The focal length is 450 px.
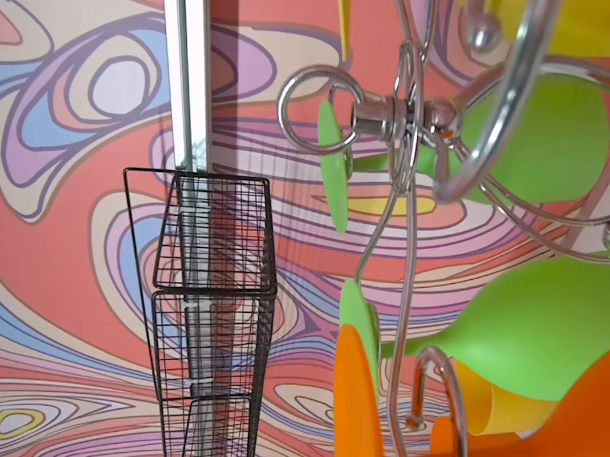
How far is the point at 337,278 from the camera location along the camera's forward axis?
1.989 feet

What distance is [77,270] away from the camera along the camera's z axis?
59.9 cm

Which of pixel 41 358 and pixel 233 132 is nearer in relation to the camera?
pixel 233 132

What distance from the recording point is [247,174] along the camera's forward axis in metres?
0.514

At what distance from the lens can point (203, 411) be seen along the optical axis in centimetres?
70.6

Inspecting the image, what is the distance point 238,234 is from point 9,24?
10.62 inches

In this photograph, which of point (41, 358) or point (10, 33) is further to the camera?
point (41, 358)

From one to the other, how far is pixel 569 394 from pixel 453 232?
1.561 feet

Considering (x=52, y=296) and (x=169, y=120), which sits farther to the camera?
(x=52, y=296)

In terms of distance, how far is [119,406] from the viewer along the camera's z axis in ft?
2.504

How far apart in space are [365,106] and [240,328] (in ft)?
1.737

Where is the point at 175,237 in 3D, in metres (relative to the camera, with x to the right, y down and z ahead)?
(-0.150, 0.012, 0.568)

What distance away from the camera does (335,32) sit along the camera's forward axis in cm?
42.4

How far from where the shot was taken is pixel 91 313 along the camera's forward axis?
64.4 centimetres

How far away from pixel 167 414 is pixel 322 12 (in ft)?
2.122

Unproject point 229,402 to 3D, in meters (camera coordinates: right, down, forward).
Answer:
(-0.114, 0.257, 0.722)

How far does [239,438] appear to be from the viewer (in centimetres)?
82.3

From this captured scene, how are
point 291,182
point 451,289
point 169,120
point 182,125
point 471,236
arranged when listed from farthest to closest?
point 451,289
point 471,236
point 291,182
point 169,120
point 182,125

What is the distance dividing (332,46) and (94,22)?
0.203 m

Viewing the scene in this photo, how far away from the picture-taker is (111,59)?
445 mm

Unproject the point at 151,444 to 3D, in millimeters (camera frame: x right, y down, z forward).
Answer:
(-263, 360, 830)

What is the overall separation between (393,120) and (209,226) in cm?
35.2

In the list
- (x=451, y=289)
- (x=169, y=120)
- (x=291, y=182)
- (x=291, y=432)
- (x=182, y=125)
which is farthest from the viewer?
(x=291, y=432)
